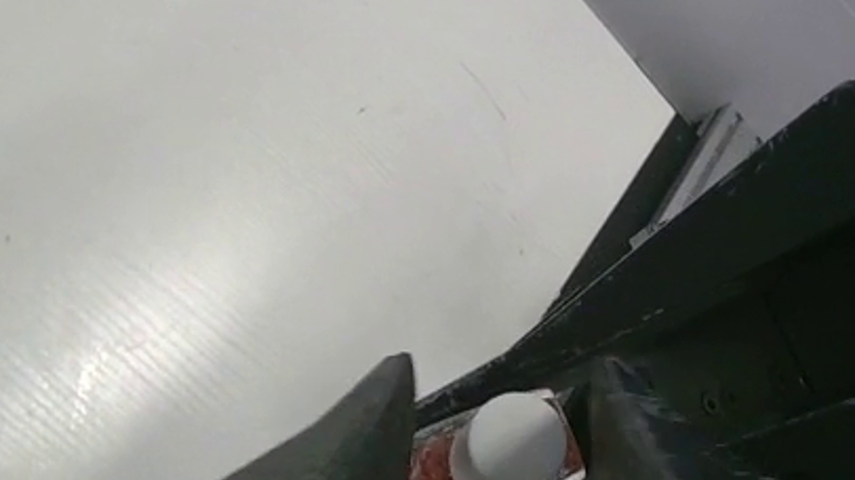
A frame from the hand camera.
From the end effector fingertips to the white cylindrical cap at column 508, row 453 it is 2.0cm.
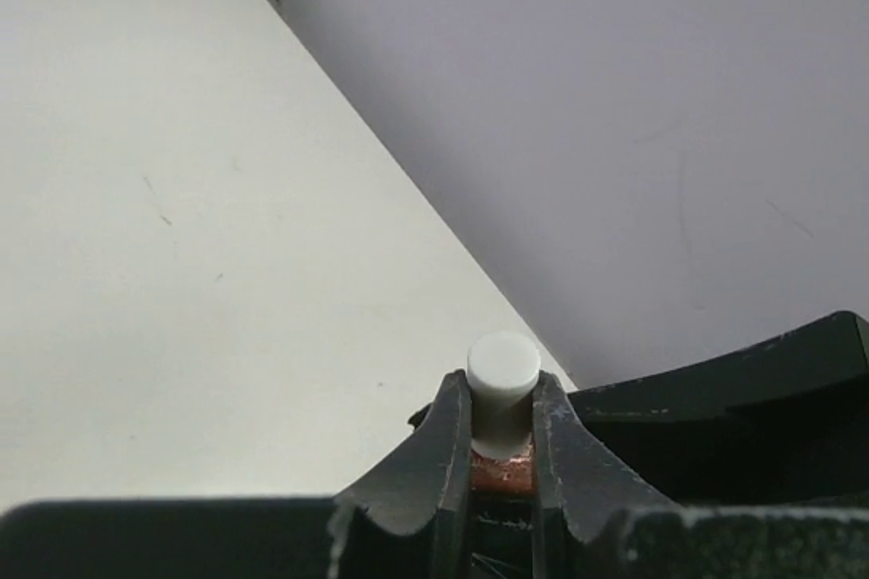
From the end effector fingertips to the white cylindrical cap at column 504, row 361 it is 1.5cm.
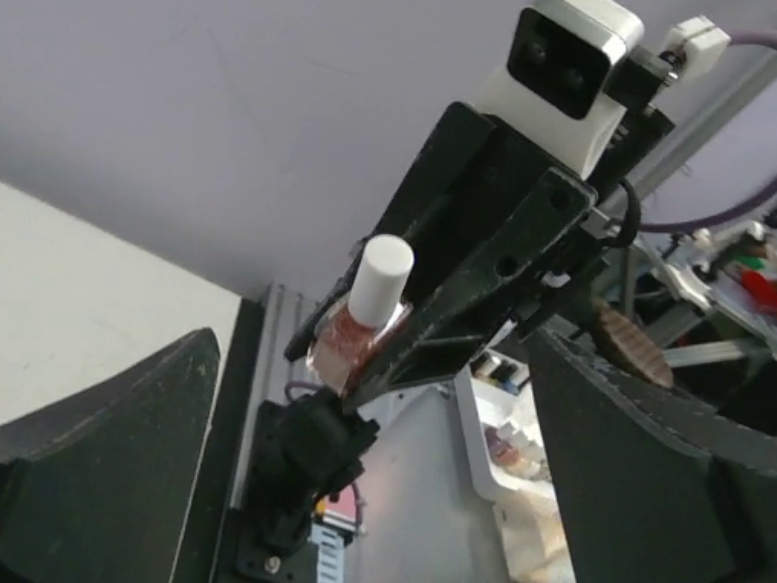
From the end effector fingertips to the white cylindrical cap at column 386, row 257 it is 4.9cm.
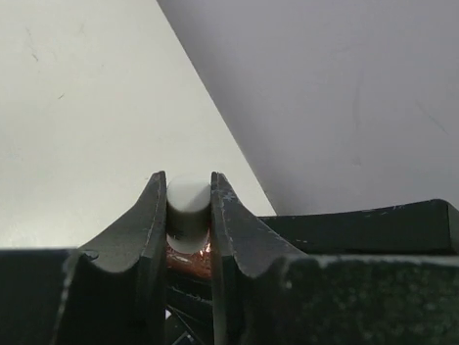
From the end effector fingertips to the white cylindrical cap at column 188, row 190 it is 2.3cm.
